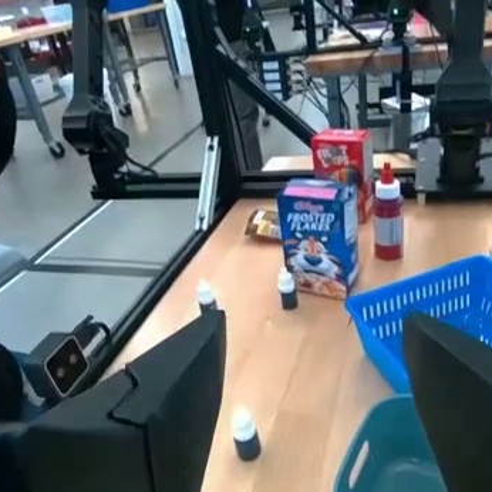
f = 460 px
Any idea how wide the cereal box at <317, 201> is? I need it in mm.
Approx. 77 mm
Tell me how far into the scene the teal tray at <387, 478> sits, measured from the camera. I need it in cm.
Approx. 32.0 cm
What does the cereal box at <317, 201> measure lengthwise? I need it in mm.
Approx. 127 mm
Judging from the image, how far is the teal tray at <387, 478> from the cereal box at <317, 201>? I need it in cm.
Approx. 25.3 cm
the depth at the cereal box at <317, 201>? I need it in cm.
Approx. 45.8 cm
